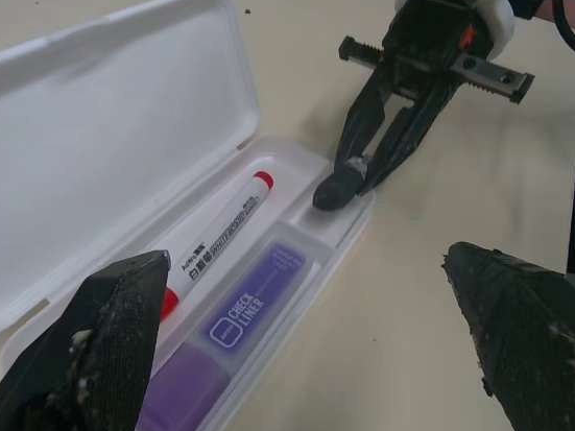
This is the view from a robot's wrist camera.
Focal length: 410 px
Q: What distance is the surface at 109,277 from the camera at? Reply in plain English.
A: From the lens, the surface at 109,277 is about 76 mm away.
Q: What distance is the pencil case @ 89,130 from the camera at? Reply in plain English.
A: From the lens, the pencil case @ 89,130 is about 180 mm away.
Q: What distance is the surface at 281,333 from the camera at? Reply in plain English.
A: From the lens, the surface at 281,333 is about 196 mm away.
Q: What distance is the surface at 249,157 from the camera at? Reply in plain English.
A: From the lens, the surface at 249,157 is about 271 mm away.
